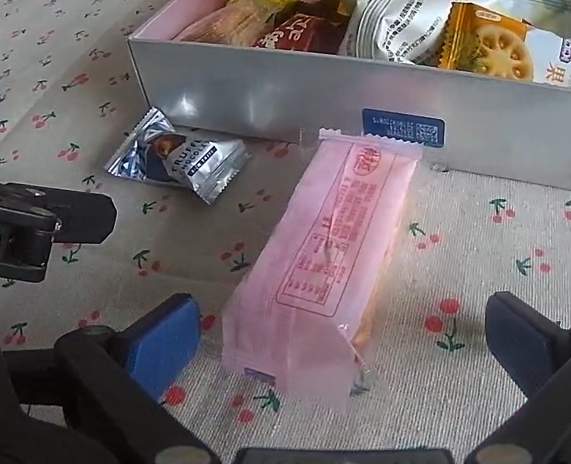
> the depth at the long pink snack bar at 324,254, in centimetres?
15.0 cm
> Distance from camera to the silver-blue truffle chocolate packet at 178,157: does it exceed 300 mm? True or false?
false
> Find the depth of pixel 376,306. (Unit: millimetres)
168 mm
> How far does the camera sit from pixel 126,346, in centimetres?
10.2 cm
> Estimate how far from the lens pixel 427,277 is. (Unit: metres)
0.172 m
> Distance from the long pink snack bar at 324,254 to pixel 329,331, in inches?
0.9 in
